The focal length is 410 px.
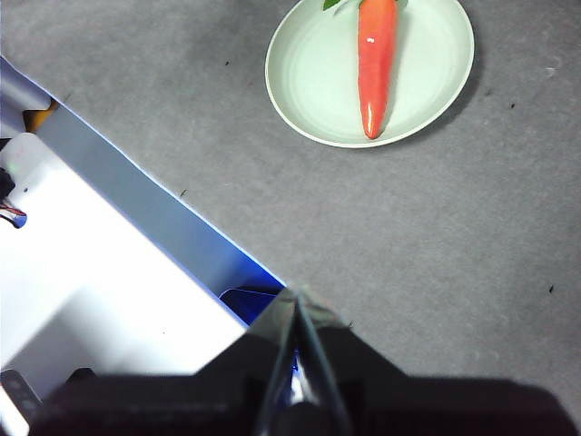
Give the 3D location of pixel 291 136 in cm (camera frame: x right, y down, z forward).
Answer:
(-0.6, -8.2, 41.8)

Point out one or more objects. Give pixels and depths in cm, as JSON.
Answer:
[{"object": "carrot", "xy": [375, 63], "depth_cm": 38.0}, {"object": "plate", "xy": [313, 77], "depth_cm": 42.5}]

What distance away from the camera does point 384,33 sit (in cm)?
38.5

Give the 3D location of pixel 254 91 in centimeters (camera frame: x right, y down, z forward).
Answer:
(-4.7, -13.6, 44.4)

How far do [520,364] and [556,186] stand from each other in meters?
0.147

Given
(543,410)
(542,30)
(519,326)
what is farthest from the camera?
(542,30)

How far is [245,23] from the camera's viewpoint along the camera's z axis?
0.475 meters

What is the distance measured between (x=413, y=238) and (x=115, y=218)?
30.3cm

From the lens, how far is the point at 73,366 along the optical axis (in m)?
0.391

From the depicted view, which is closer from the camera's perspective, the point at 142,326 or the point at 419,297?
the point at 419,297

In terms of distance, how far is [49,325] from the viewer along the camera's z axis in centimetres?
40.9

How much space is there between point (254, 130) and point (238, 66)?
0.085 metres

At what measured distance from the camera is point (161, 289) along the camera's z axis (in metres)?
0.395

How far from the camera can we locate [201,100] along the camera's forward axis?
457 millimetres

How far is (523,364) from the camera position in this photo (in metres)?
0.311

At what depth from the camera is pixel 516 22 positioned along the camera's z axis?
1.290 ft

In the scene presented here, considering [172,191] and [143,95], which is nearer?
[172,191]

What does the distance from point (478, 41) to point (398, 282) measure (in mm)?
247
